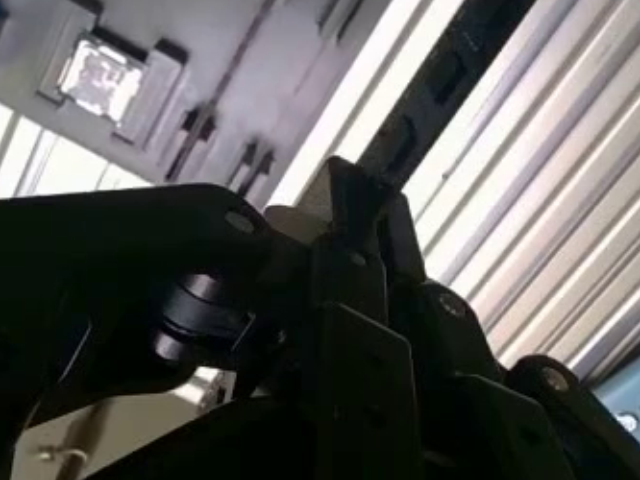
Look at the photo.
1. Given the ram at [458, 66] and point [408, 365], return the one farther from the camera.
The ram at [458, 66]
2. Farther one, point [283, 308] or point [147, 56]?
Point [147, 56]
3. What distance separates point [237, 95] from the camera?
391 mm
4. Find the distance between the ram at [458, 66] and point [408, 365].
64 mm
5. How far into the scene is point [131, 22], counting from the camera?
377 mm
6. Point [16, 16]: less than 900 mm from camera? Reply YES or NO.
YES
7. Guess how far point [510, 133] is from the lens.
401 mm
